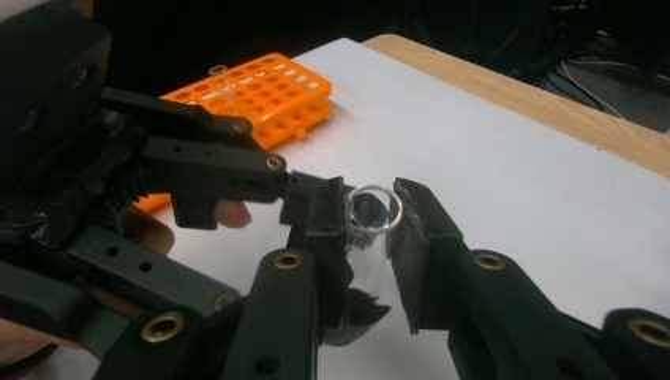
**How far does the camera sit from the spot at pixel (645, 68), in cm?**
128cm.

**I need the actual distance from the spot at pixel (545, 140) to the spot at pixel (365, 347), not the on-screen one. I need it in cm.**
27cm.

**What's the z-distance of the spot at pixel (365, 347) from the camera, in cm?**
22cm.

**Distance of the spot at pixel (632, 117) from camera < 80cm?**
No.

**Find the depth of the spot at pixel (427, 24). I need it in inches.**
58in.

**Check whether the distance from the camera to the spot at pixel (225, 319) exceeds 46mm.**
Yes.

